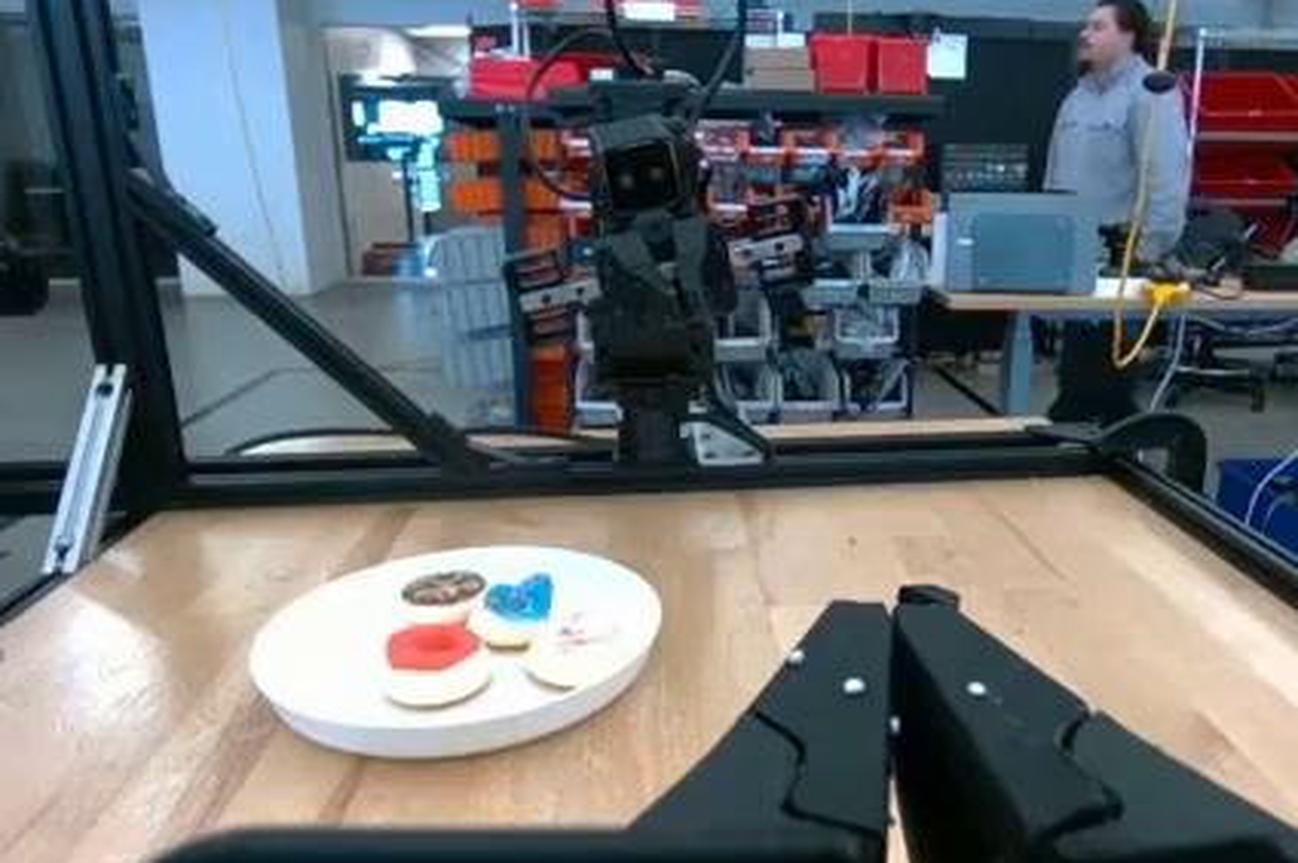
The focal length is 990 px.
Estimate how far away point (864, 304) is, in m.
2.209
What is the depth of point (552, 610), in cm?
51.5
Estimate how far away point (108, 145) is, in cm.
62.8
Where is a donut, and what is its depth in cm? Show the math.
Location: (439, 662)
Edge pixels: (391, 669), (488, 661)
Size in pixels = √((488 - 391)² + (669 - 661)²) = 97 px
Physical size ≈ 4.4 cm
Distance = focal length · physical size / size in pixels = 990 · 4.4 / 97 = 44.9 cm
